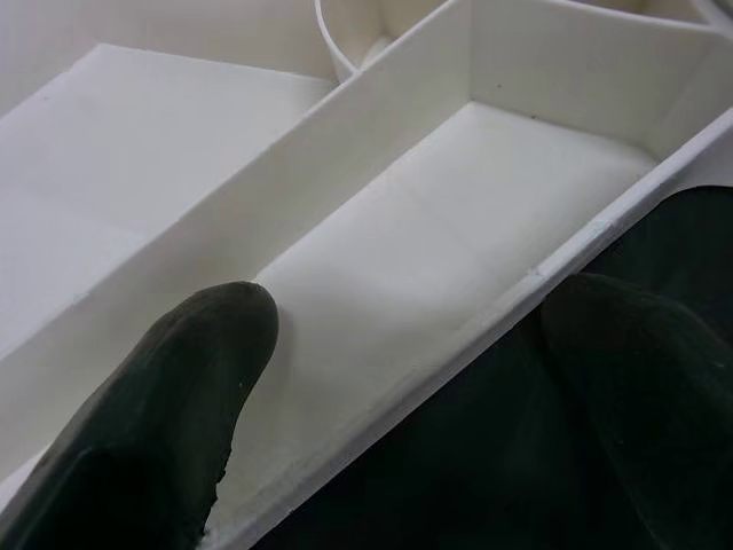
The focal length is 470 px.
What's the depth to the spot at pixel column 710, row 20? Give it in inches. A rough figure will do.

about 4 in

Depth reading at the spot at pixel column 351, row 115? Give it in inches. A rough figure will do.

about 4 in

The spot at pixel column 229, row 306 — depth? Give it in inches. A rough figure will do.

about 3 in

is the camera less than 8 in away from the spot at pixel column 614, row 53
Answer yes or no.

yes

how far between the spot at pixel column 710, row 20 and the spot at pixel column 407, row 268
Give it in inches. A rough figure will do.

about 3 in

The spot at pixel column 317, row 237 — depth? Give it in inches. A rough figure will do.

about 5 in

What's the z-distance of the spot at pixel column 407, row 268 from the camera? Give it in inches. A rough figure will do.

about 5 in

